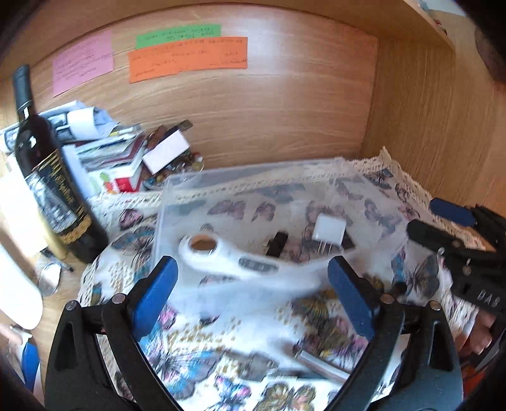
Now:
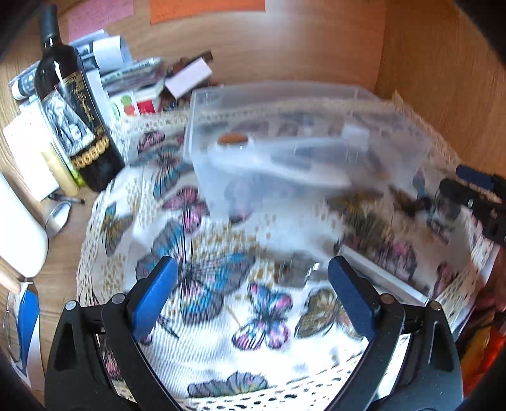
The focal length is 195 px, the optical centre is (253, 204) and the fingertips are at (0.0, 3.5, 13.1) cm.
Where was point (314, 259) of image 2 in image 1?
[273, 360]
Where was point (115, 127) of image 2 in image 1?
[96, 202]
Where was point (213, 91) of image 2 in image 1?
[187, 175]
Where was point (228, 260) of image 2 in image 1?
[198, 356]
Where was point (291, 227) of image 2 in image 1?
[255, 330]
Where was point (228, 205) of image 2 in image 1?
[199, 306]
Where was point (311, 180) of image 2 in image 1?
[277, 285]
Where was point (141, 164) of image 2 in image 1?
[121, 247]
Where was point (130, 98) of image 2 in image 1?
[108, 175]
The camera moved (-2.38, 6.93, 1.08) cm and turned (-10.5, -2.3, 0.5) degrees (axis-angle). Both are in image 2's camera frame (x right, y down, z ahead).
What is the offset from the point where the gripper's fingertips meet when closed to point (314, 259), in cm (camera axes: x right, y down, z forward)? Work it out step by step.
Match in image 1: (273, 360)
Lens distortion: too large to triangulate
Depth ≈ 14.4 cm
Right of the camera ≈ 4.9 cm
Down from the camera ≈ 4.4 cm
Offset = (right, down, depth) − fingertips = (4.9, 4.4, 14.4) − (0.0, 3.5, 13.1) = (4.9, 0.9, 1.3) cm
Between the fingers? maybe
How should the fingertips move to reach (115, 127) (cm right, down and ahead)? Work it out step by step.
Match in image 1: (96, 202)
Lens distortion: too large to triangulate
Depth ≈ 21.3 cm
Right of the camera ≈ -19.9 cm
Down from the camera ≈ -11.0 cm
Offset = (right, down, depth) − fingertips = (-19.9, -11.0, 21.3) − (0.0, 3.5, 13.1) = (-19.9, -14.5, 8.2) cm
Between the fingers? no
